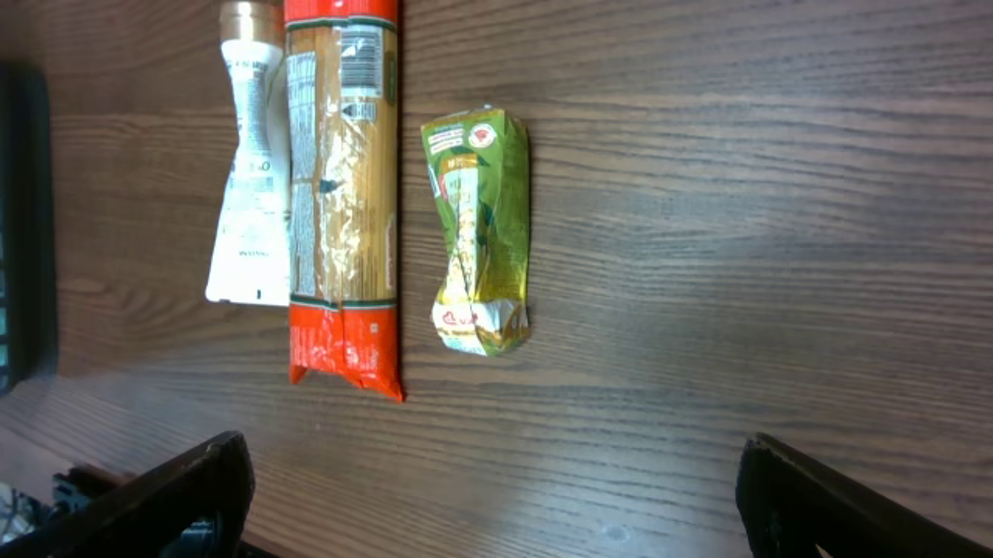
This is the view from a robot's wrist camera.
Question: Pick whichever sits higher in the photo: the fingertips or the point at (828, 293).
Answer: the point at (828, 293)

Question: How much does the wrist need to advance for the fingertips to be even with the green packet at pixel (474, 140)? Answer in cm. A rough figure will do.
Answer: about 21 cm

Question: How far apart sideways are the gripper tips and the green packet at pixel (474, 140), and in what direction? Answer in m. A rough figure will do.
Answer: 0.01 m to the left

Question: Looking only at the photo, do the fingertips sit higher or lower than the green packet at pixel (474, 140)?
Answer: lower

